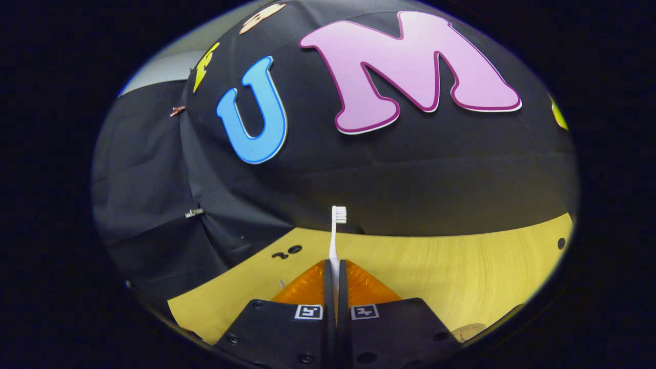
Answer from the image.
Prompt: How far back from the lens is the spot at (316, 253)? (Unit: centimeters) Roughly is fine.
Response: 44 centimeters

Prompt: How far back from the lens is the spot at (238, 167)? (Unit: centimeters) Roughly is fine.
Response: 51 centimeters

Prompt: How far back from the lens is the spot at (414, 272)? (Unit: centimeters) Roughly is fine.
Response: 26 centimeters

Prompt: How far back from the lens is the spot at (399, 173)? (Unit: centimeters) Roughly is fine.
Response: 28 centimeters

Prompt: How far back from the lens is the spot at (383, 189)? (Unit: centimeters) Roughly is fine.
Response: 32 centimeters

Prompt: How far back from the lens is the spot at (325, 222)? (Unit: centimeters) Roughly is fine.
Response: 49 centimeters

